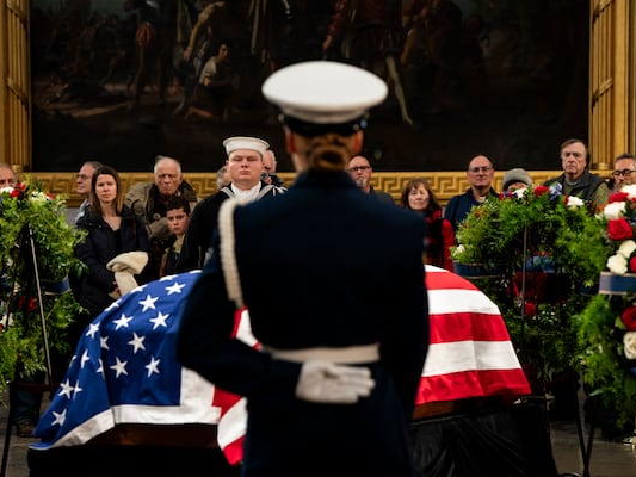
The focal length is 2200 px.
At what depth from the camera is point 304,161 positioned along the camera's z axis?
5.27 meters

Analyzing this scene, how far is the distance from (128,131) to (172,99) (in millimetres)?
576

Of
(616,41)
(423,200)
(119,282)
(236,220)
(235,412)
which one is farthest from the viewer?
(616,41)

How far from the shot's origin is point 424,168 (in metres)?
22.7

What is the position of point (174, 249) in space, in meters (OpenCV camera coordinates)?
(-1.04, 0.08, 16.03)

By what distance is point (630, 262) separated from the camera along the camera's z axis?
409 inches

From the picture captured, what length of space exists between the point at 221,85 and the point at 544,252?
11012mm

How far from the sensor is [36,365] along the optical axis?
12359 millimetres

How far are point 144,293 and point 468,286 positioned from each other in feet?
5.72

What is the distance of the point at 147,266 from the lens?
628 inches

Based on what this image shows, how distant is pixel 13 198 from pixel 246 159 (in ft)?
5.02

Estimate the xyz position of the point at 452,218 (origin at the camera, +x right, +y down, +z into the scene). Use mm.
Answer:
(1079, -158, 17615)

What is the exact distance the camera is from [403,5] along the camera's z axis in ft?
75.1

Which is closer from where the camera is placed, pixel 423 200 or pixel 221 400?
pixel 221 400

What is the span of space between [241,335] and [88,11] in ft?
42.5

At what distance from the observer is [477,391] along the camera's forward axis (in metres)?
11.6

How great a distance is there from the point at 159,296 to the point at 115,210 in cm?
410

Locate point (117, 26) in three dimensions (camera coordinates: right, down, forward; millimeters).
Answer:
(-2112, -2231, 23186)

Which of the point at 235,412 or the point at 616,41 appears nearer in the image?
the point at 235,412

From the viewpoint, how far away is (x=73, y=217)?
2248 cm

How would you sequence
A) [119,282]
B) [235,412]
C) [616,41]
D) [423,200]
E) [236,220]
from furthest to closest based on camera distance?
[616,41], [423,200], [119,282], [235,412], [236,220]

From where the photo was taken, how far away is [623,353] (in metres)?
10.4

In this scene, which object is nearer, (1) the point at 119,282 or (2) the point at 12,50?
(1) the point at 119,282
